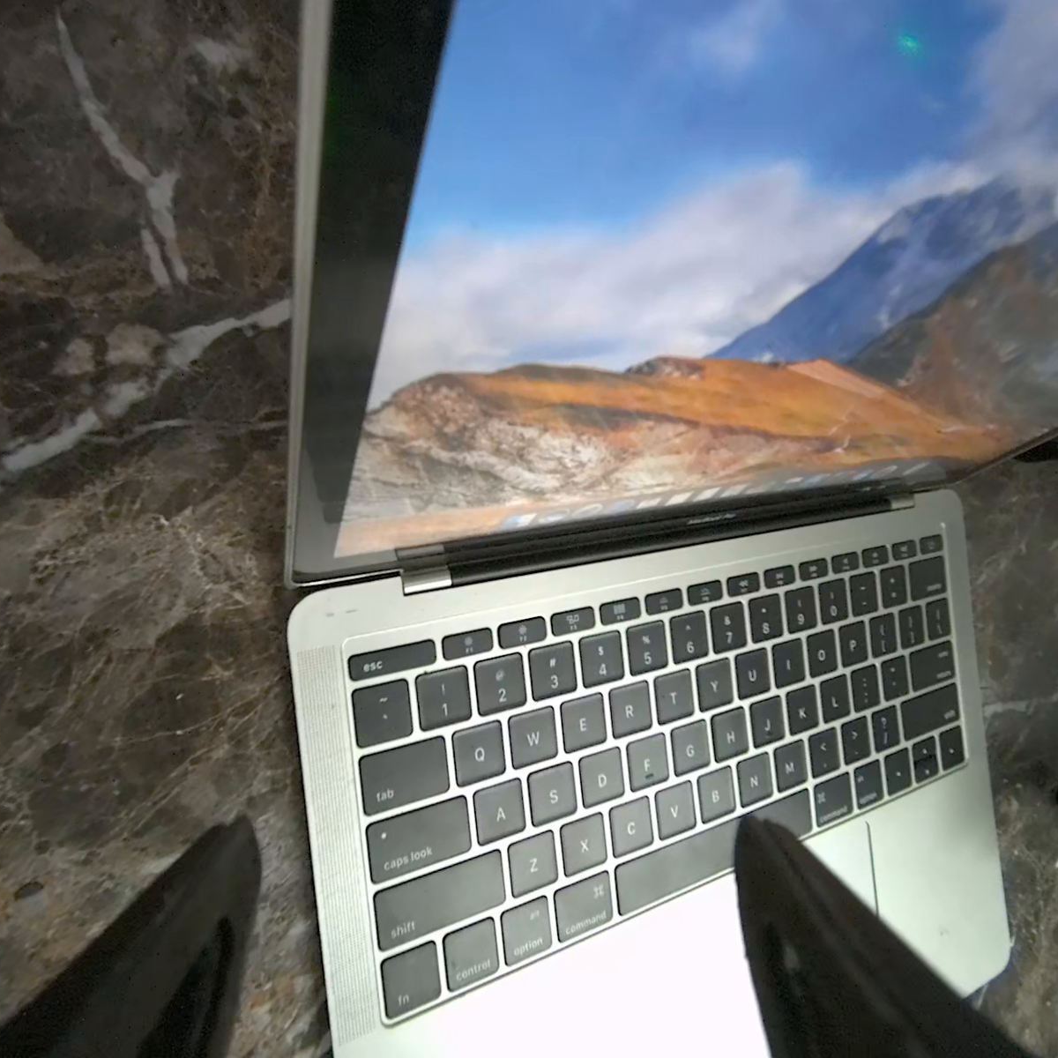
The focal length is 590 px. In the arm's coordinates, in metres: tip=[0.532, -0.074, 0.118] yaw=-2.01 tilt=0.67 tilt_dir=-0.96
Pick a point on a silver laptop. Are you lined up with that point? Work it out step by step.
Silver laptop: at (664, 354)
Spot straight below the gripper: (387, 724)
Gap right in the image: about 0.031 m
Gap up in the image: about 0.078 m
Image right, in the arm's axes = (cos(yaw), sin(yaw)) = (cos(-2.01), sin(-2.01)) = (-0.425, -0.905)
Image up, in the arm's axes = (-sin(yaw), cos(yaw)) = (0.905, -0.425)
Move = gap right * image right + gap up * image up = 0.031 * (-0.425, -0.905) + 0.078 * (0.905, -0.425) = (0.057, -0.061) m
New position = tip + move = (0.532, -0.074) + (0.057, -0.061) = (0.589, -0.135) m
Length of the move = sqrt(0.057^2 + (-0.061)^2) = 0.083 m
Lined up (within 0.02 m)? 0.083 >= 0.02, so no
